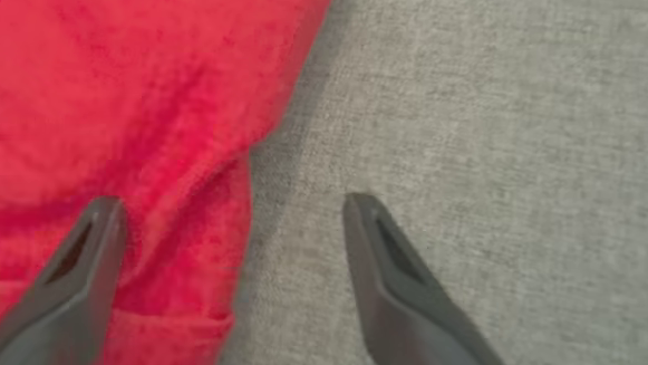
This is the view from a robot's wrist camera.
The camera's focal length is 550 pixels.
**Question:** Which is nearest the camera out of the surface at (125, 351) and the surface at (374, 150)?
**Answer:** I'd say the surface at (125, 351).

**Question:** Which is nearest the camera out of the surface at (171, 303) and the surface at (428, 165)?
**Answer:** I'd say the surface at (171, 303).

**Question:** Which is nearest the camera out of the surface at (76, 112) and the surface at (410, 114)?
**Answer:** I'd say the surface at (76, 112).

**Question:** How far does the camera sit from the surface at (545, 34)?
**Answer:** I'd say 14.6cm.

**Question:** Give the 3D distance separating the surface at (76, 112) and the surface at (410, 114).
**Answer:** Best guess: 7.8cm.

